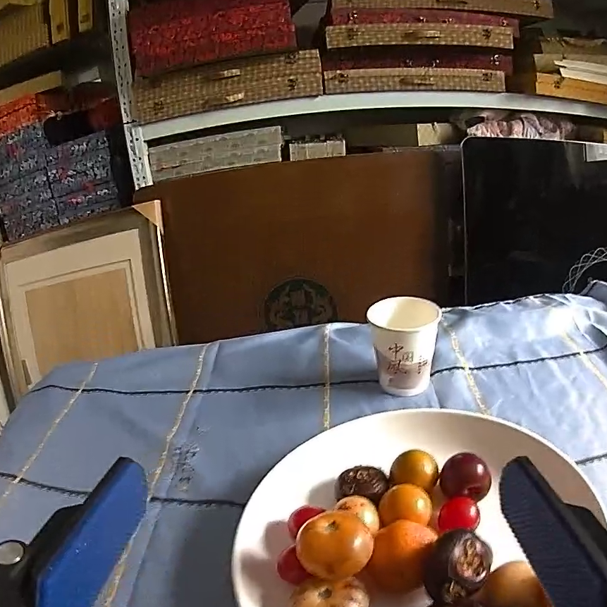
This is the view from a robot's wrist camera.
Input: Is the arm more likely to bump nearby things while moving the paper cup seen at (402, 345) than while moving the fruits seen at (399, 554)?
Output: yes
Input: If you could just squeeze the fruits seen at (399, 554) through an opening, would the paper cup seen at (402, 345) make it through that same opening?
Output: no
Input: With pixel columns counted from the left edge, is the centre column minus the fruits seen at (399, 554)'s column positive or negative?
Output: negative
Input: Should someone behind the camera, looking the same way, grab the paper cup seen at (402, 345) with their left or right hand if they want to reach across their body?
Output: left
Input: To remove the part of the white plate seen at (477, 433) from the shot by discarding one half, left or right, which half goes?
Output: right
